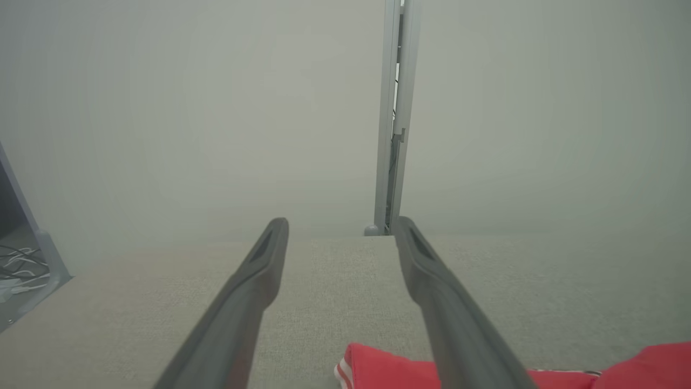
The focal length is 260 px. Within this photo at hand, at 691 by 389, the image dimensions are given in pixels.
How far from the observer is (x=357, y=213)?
0.72 metres

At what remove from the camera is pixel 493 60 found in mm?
582

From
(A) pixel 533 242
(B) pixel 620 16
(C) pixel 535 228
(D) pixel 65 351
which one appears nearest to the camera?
(D) pixel 65 351

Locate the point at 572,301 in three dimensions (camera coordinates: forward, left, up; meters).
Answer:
(0.288, -0.256, -0.110)

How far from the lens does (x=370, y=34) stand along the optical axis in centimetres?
55.5

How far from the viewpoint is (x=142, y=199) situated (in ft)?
2.27

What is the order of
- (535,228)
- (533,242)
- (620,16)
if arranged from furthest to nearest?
(535,228) → (620,16) → (533,242)

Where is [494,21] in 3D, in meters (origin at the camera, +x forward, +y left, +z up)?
(0.552, -0.319, 0.391)

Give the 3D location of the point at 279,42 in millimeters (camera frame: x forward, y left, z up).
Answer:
(557, 139, 343)

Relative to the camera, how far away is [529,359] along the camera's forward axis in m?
0.22

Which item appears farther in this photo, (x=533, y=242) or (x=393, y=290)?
(x=533, y=242)

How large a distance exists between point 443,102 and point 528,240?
362mm

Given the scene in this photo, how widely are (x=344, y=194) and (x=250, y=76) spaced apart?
13.76 inches

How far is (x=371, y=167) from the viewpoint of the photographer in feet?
2.21

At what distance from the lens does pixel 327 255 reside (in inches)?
15.21

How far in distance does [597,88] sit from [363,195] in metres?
0.61

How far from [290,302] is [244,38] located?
0.55 meters

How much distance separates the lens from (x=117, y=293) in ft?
1.04

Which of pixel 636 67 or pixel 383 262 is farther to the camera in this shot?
pixel 636 67

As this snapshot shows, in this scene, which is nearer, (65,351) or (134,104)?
(65,351)

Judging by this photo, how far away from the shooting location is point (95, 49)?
0.55m

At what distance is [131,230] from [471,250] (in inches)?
33.88

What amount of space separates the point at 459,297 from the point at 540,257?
0.40 meters
